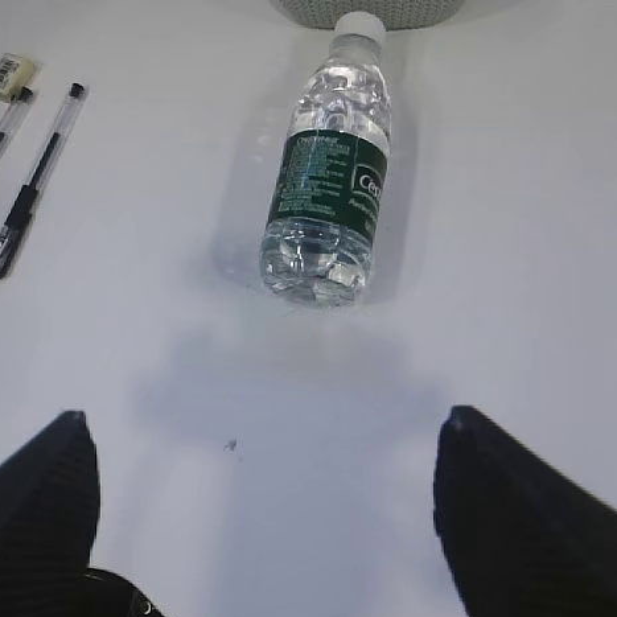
Question: How far forward, along the gripper's axis, is the white cap from the tips of the jaws?
Answer: 319 millimetres.

Question: In the left-right direction, how far is the white cap from the fingers?
Answer: Right: 64 millimetres.

Question: The pale eraser: offset from the fingertips, in the hand frame?
Answer: Left: 168 millimetres, then up: 24 millimetres, then forward: 386 millimetres.

Question: How far off are the gripper fingertips from the bottle?
Answer: 228 millimetres.

Question: What left-right shift would put the TCP in line with the pen near [8, 241]?
Answer: Left: 157 millimetres.

